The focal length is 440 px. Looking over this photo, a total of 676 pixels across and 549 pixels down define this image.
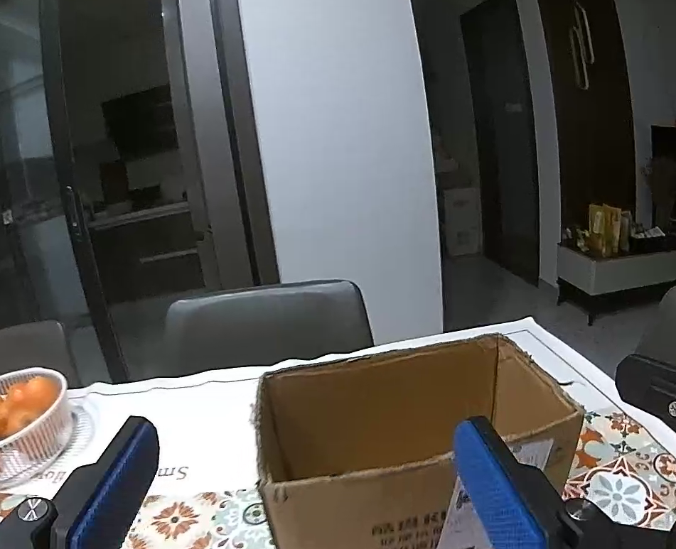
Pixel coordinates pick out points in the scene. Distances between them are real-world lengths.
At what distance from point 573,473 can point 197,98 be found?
158.5cm

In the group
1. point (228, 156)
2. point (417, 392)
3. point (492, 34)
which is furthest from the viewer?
point (492, 34)

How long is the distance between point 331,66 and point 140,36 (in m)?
2.467

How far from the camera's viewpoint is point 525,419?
1.148 ft

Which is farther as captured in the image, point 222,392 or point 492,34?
point 492,34

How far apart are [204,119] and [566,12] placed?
2.193 meters

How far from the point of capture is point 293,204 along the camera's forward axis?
1.448m

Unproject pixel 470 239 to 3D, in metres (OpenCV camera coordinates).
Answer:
(1.131, -0.306, 3.620)

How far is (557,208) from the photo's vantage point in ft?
7.899

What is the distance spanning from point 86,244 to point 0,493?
1252 millimetres

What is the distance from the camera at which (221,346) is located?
0.732 meters

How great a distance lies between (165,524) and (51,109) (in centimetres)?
155.5

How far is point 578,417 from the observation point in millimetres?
261

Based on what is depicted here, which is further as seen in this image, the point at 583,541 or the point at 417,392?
the point at 417,392

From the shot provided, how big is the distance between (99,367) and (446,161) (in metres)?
3.206

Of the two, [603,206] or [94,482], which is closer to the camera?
[94,482]

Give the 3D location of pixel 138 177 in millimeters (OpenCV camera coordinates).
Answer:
(-1653, -840, 3330)

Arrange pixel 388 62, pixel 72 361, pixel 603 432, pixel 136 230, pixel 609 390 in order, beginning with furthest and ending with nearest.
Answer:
pixel 136 230, pixel 388 62, pixel 72 361, pixel 609 390, pixel 603 432

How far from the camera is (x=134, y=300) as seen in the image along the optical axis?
10.763 ft

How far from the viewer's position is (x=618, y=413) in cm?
45.7

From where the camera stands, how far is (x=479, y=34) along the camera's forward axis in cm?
289.5

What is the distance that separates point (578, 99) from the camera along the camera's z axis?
7.117ft

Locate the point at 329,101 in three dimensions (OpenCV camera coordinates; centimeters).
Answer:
(-2.1, -57.1, 136.7)
